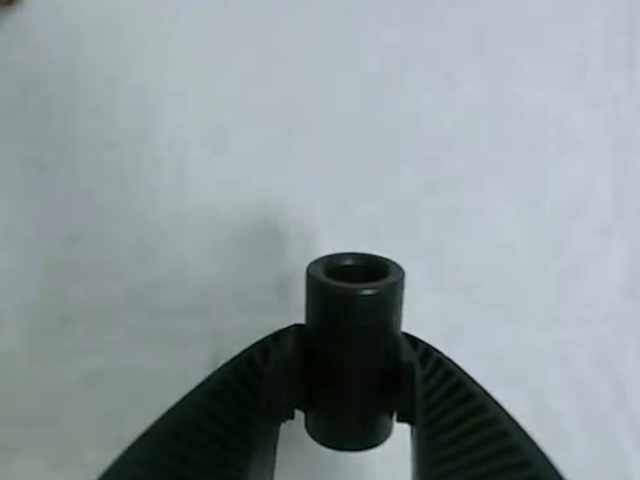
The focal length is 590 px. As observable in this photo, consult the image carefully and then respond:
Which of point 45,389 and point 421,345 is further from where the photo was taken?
point 45,389

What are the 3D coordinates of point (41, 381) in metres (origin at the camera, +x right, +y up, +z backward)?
(-0.070, -0.036, -0.156)

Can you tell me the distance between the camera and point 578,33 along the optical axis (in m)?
0.15

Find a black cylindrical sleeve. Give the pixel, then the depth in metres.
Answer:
(352, 320), 0.116 metres

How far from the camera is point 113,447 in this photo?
0.494 feet

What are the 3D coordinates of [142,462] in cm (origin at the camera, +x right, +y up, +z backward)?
(-2.6, -3.3, -9.1)

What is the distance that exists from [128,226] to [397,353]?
80 mm

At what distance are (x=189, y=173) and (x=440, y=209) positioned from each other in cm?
6.6

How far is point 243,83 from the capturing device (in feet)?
0.54

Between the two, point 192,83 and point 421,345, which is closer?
point 421,345

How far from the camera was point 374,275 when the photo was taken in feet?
0.42

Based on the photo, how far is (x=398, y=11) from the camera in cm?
16.2

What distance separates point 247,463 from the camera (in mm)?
91

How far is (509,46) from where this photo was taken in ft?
0.51

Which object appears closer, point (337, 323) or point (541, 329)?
point (337, 323)

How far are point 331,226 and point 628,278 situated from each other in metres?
0.08

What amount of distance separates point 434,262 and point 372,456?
0.168ft

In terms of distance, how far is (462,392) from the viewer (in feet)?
0.35
